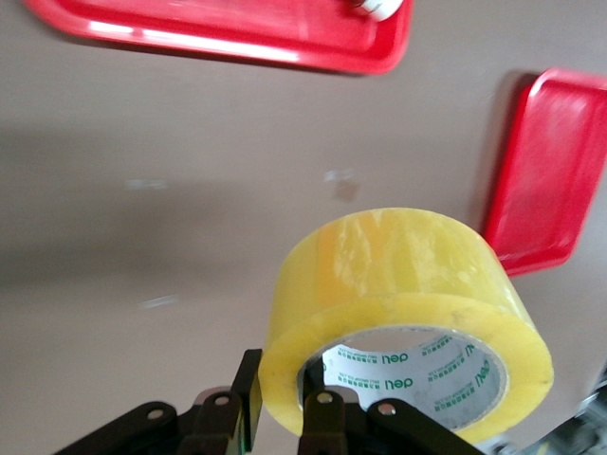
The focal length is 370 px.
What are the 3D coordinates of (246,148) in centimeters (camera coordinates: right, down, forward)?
(-6.3, -8.7, 38.4)

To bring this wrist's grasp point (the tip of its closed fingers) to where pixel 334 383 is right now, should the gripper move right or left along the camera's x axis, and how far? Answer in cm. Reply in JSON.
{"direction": "right", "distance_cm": 2.4}

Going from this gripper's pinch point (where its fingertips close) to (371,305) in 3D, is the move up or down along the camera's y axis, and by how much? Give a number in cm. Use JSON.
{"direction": "up", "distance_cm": 4.0}

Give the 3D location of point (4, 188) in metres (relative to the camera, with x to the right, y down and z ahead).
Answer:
(-0.250, -0.036, 0.301)

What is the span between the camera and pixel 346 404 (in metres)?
0.121

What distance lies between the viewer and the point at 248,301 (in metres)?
0.449

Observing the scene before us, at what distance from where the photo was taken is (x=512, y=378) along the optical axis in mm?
129

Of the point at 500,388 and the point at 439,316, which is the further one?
the point at 500,388

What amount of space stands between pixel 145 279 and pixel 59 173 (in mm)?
128

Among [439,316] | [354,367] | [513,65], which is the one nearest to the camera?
[439,316]

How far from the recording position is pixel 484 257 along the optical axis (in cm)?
13.5

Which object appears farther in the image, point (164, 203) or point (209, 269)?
point (209, 269)

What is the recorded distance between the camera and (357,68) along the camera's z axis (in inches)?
15.34

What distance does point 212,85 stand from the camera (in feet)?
1.142

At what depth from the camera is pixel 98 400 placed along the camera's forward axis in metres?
0.402

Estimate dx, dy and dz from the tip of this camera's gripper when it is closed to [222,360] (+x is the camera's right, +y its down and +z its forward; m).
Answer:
(-0.095, 0.100, 0.297)

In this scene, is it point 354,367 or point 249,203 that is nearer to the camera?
point 354,367

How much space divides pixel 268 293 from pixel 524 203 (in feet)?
1.553

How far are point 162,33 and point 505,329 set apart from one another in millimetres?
325

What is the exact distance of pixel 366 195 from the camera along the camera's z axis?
0.478 metres

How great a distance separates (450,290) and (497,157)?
0.542 m

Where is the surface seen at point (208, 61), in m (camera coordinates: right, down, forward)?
(-0.091, -0.158, 0.339)

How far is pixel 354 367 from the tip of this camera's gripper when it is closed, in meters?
0.043

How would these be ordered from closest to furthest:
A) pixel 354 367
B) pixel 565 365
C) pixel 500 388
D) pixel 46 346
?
1. pixel 500 388
2. pixel 354 367
3. pixel 46 346
4. pixel 565 365

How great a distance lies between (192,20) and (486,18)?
0.374 meters

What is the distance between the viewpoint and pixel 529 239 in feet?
2.217

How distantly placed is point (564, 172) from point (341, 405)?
28.39 inches
